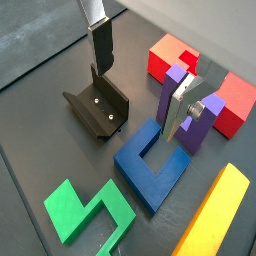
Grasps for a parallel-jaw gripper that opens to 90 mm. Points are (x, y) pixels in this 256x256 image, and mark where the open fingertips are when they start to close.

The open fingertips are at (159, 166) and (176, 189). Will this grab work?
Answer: Yes

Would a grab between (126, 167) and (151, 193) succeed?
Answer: No

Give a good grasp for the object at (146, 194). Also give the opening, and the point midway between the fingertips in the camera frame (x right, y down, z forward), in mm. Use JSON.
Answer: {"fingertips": [[153, 164], [177, 203]], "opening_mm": 66, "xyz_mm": [72, 75, 284]}

